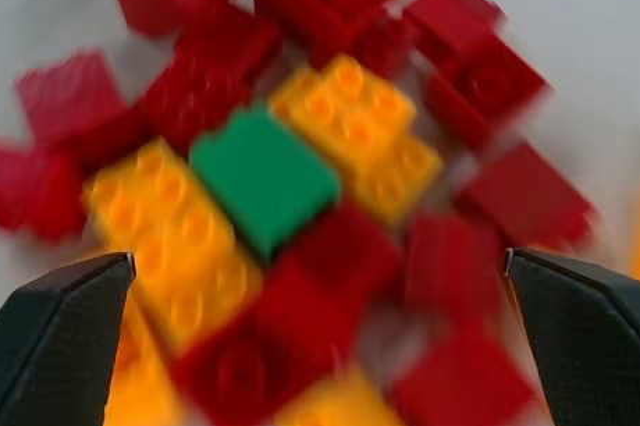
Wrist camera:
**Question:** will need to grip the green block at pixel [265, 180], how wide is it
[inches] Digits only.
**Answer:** 1.6

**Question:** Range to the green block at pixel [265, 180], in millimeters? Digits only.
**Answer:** 161

